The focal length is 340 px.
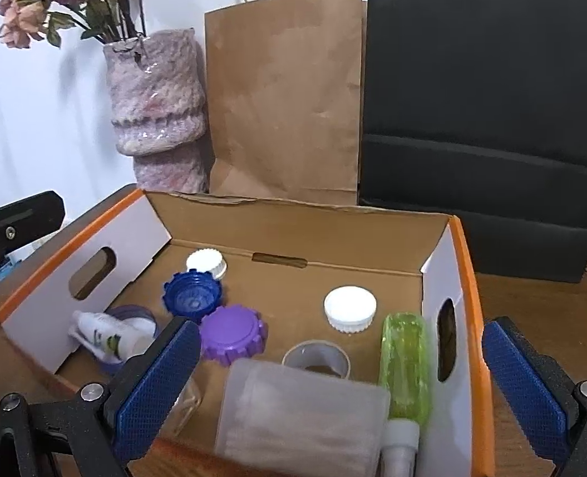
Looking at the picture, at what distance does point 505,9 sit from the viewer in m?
0.187

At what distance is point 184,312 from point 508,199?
0.983 feet

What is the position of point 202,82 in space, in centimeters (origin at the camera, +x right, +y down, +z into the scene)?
(-12.8, -20.7, 41.7)

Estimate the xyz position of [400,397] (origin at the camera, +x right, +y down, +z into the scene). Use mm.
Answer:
(61, 96, 182)

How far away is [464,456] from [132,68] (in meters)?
0.443

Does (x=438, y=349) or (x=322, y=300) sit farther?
(x=322, y=300)

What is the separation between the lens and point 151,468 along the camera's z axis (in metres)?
0.170

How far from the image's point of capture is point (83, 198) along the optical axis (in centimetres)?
70.4

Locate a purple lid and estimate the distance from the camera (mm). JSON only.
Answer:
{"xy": [232, 333], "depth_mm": 245}

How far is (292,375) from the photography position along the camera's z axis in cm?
16.3

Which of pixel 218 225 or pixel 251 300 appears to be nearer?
pixel 251 300

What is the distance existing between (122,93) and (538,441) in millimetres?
447

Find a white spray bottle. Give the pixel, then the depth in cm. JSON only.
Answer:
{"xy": [105, 339], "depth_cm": 21.3}

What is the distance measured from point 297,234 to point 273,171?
0.315 feet

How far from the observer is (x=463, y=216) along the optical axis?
28.7 centimetres

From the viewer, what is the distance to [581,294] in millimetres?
251

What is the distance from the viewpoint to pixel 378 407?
143 mm

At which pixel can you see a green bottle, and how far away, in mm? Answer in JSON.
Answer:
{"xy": [404, 367], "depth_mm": 198}

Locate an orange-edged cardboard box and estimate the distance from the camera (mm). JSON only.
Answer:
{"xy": [470, 286], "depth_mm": 191}

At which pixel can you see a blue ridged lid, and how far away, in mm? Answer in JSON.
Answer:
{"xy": [193, 294], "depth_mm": 284}

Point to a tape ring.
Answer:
(317, 358)

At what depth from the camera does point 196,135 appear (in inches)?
15.97

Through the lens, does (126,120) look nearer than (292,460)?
No
